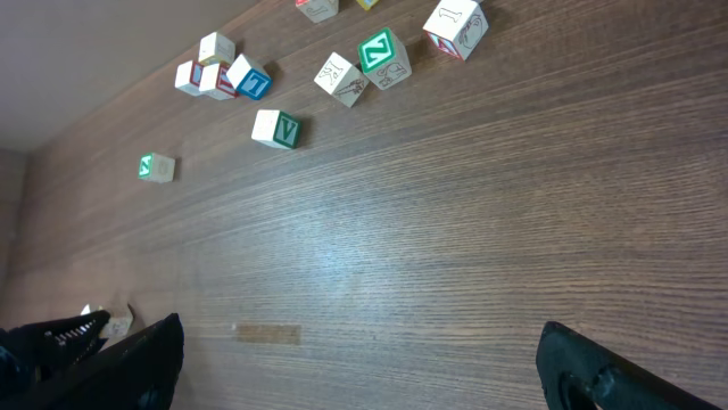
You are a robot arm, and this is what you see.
**Question:** Am I right that the cream airplane cube at <339, 79> is wider than 5 centimeters?
A) No
B) Yes
**Answer:** A

